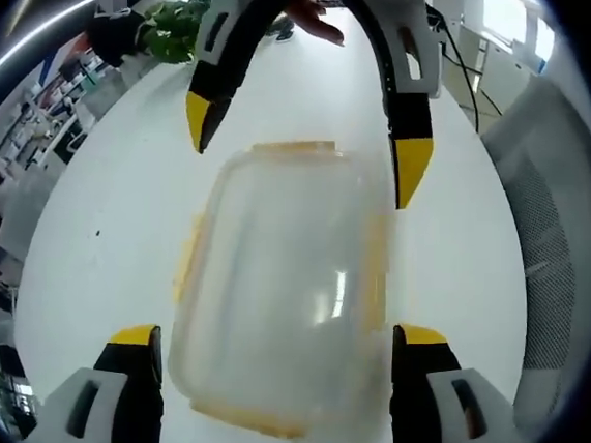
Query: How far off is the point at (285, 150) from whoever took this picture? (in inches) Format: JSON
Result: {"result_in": 10.1}
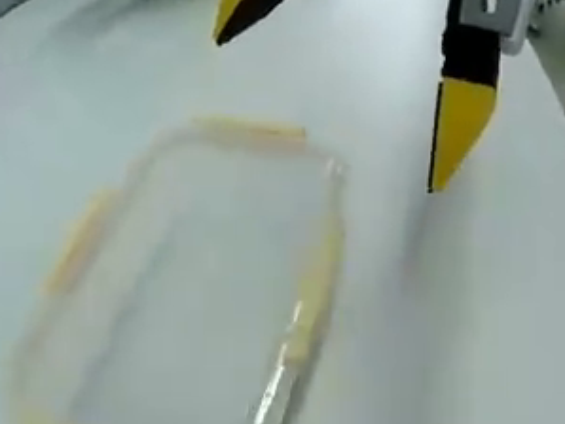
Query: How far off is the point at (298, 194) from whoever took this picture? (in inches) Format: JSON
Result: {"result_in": 10.9}
